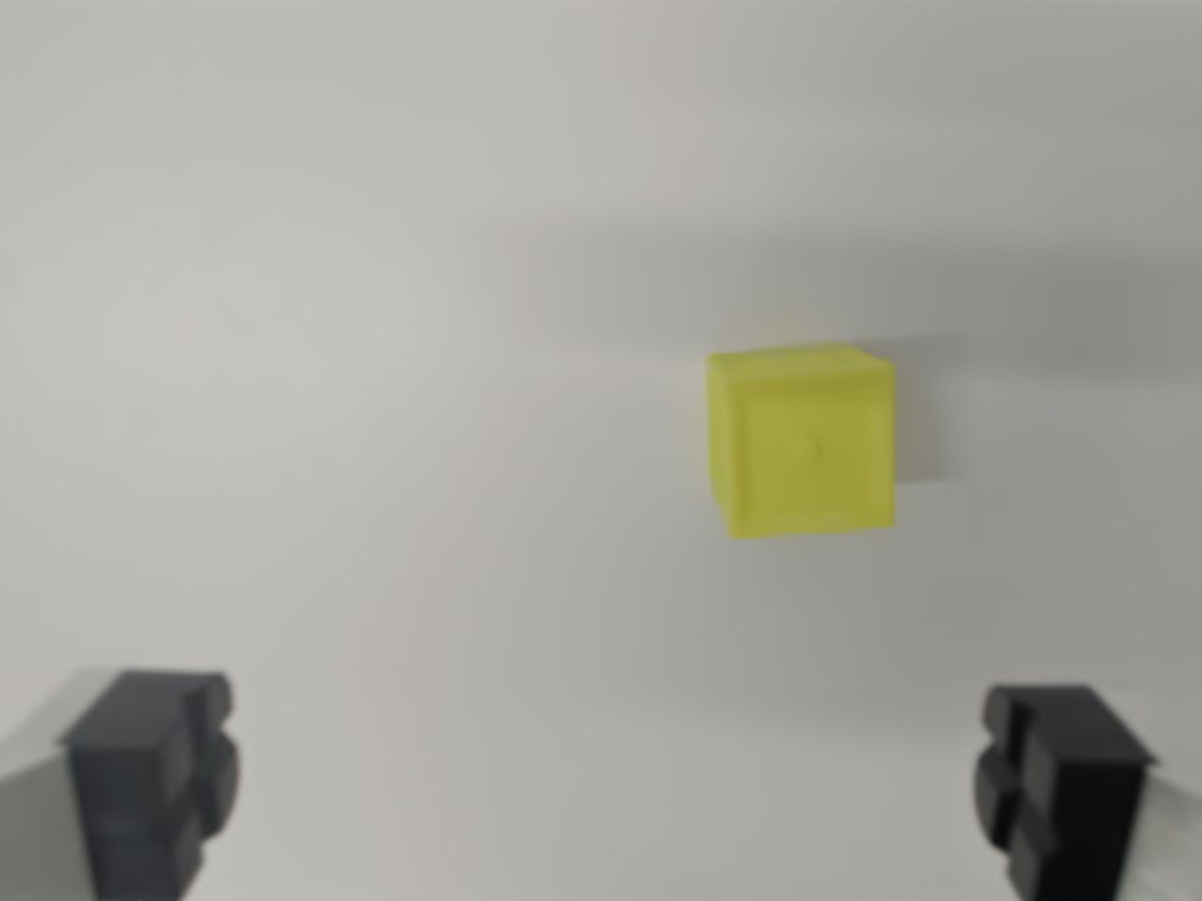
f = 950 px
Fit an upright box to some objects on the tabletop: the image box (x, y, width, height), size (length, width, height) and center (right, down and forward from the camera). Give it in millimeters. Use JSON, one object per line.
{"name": "yellow cube", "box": [708, 345, 188, 194], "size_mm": [59, 58, 51], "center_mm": [67, -6, 334]}

